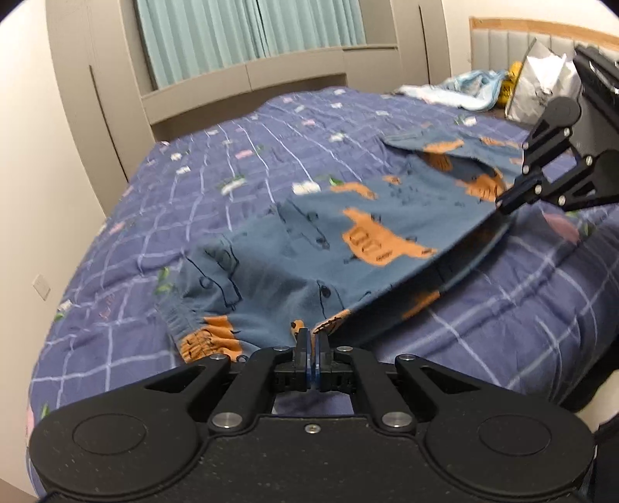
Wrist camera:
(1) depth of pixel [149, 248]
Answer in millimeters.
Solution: Around 357 millimeters.
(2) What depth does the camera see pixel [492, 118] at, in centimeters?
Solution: Estimated at 56.2 centimeters.
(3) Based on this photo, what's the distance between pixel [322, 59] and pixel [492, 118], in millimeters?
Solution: They're about 1500 millimeters apart.
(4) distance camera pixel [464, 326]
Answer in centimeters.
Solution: The camera is 18.4 centimeters from pixel [464, 326].
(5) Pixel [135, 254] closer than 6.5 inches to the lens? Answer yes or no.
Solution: no
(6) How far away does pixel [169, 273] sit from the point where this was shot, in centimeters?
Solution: Pixel [169, 273] sits about 30.2 centimeters away.
